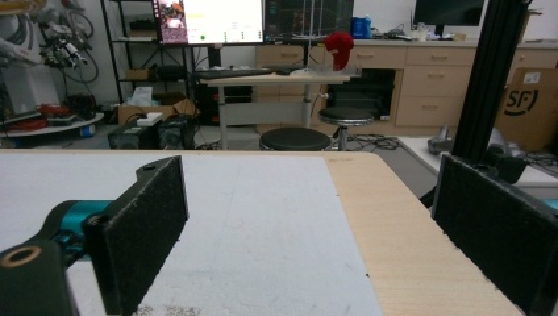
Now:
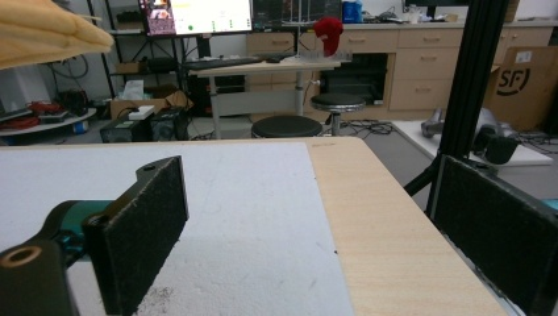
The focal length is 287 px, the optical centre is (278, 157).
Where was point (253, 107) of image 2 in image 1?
[260, 117]
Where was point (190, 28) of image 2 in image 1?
[202, 38]
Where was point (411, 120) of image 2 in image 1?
[417, 136]
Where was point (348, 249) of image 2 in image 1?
[377, 272]
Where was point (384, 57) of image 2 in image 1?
[392, 73]
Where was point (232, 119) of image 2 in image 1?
[239, 128]
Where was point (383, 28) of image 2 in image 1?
[392, 44]
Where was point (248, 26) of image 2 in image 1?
[259, 38]
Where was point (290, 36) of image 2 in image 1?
[300, 49]
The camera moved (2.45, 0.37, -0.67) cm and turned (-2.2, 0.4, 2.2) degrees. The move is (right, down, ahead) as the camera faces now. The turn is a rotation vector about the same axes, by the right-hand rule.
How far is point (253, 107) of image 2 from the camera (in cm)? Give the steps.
In image 1: (260, 117)
Lens distortion: small
Corrected for the turn = (260, 117) rotated by (2.2, -0.4, -2.2) degrees = (256, 106)
Disparity in x = 256 - 253 = 3 px, too small to triangulate
Depth ~ 197.8 cm
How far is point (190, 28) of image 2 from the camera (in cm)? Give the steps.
In image 1: (202, 38)
Lens distortion: small
Corrected for the turn = (202, 38) rotated by (2.2, -0.4, -2.2) degrees = (194, 28)
Disparity in x = 194 - 190 = 4 px, too small to triangulate
Depth ~ 165.3 cm
